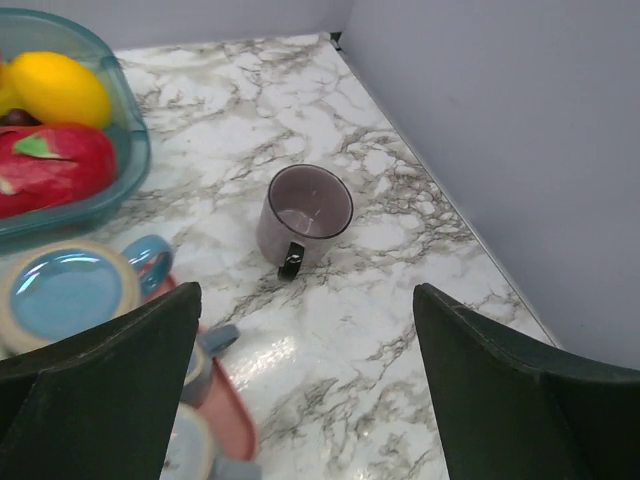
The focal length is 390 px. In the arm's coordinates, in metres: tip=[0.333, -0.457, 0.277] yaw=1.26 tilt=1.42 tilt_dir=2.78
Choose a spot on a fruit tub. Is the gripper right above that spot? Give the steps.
Fruit tub: pixel (27, 30)
Going straight down, the gripper lands at: (221, 401)
Gap right in the picture ≈ -0.244 m
Gap up in the picture ≈ 0.324 m
Picture right, in the arm's axes = (cos(yaw), sin(yaw)) = (cos(1.26), sin(1.26)) = (0.306, 0.952)
Picture up, in the arm's axes = (-sin(yaw), cos(yaw)) = (-0.952, 0.306)
Move = gap right · picture right + gap up · picture up = -0.244 · (0.306, 0.952) + 0.324 · (-0.952, 0.306) = (-0.383, -0.133) m
New position = tip + move = (0.333, -0.457) + (-0.383, -0.133) = (-0.050, -0.590) m
Distance to move = √((-0.383)² + (-0.133)²) = 0.405 m
Lined up (within 0.02 m)? 0.405 ≥ 0.02, so no
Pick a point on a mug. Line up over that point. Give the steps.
Mug: pixel (307, 209)
Going straight down, the gripper lands at: (221, 401)
Gap right in the picture ≈ 0.067 m
Gap up in the picture ≈ 0.207 m
Picture right, in the arm's axes = (cos(yaw), sin(yaw)) = (cos(1.26), sin(1.26)) = (0.306, 0.952)
Picture up, in the arm's axes = (-sin(yaw), cos(yaw)) = (-0.952, 0.306)
Move = gap right · picture right + gap up · picture up = 0.067 · (0.306, 0.952) + 0.207 · (-0.952, 0.306) = (-0.177, 0.127) m
New position = tip + move = (0.333, -0.457) + (-0.177, 0.127) = (0.156, -0.330) m
Distance to move = √((-0.177)² + 0.127²) = 0.218 m
Lined up before moving (within 0.02 m)? 0.218 ≥ 0.02, so no
